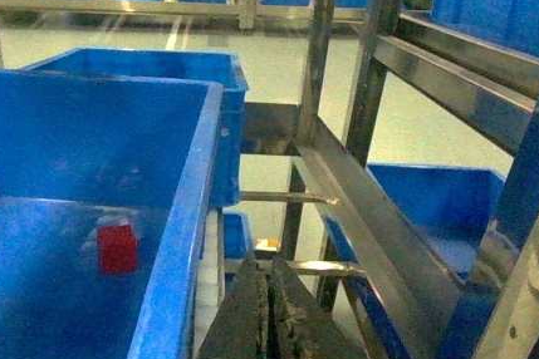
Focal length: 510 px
The red block is on the left or the right of the end effector?
Left.
How far does the TCP still need to travel forward to reach the level of the red block? (in millimeters) Don't use digits.
Three hundred seventeen millimetres.
